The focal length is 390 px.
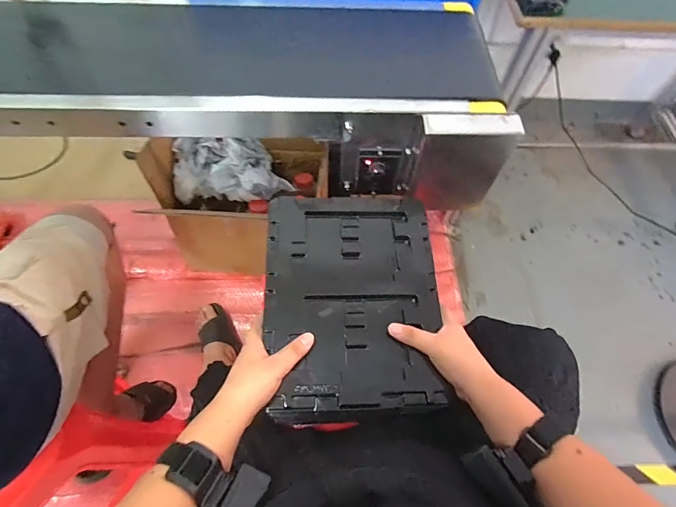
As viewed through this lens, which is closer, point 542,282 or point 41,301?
point 41,301

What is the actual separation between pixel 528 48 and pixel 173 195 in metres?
0.869

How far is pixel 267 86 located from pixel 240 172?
242 millimetres

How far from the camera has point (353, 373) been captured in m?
0.451

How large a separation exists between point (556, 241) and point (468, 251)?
340 millimetres

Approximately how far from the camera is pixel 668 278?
1308 millimetres

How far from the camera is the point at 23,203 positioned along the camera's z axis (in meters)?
1.440

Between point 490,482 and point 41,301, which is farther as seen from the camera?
point 41,301

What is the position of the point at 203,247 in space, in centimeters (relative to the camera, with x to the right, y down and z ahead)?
(-39.3, -1.6, 112.8)

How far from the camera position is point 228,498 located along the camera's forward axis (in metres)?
0.335

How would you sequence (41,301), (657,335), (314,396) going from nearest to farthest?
(314,396) < (41,301) < (657,335)

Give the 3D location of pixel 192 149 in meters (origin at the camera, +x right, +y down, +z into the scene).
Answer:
(-0.364, -0.261, 0.968)

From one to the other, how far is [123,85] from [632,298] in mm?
1613

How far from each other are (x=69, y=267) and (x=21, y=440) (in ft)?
0.856

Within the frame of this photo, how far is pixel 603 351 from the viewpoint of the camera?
1.165 m

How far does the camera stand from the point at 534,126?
162.6 cm

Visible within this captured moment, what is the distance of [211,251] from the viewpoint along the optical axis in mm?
1138

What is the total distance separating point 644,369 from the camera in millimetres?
1167

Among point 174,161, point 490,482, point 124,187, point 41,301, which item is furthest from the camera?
point 124,187

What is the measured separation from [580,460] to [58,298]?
0.680 metres

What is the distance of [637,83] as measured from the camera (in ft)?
4.814

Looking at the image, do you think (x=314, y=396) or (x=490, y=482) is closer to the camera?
(x=490, y=482)

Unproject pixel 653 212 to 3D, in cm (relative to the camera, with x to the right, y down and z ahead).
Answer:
(124.2, -16.3, 151.7)
